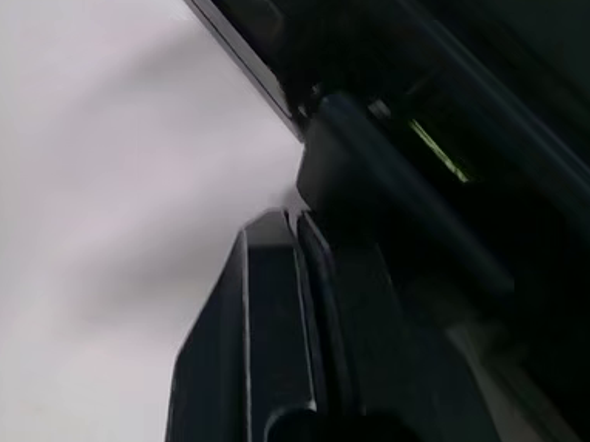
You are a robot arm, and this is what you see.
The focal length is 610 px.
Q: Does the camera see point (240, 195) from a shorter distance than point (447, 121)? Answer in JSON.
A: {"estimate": false}
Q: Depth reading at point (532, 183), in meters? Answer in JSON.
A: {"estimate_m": 0.070}
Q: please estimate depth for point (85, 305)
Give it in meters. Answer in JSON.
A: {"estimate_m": 0.111}
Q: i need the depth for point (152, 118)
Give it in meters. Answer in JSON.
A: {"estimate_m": 0.115}
